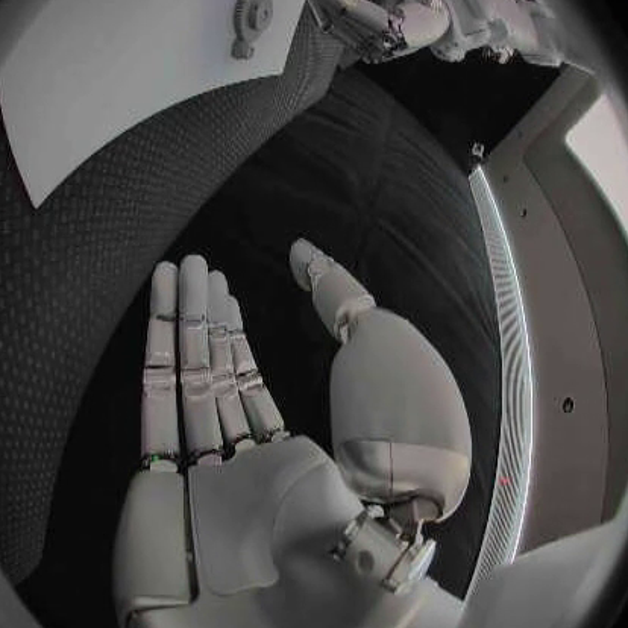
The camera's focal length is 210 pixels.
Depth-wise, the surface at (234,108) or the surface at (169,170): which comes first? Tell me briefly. The surface at (169,170).
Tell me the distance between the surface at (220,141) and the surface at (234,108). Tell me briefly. It comes to 1.7 inches.
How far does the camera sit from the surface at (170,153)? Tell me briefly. Approximately 6.2 inches.
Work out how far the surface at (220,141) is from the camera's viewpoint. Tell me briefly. Depth: 9.2 inches.
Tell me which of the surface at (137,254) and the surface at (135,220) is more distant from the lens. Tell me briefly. It's the surface at (137,254).
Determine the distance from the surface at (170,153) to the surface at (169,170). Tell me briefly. Looks like 0.7 inches.
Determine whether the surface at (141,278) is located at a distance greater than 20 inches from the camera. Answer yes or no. no
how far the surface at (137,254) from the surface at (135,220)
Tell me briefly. It's about 1.5 inches.
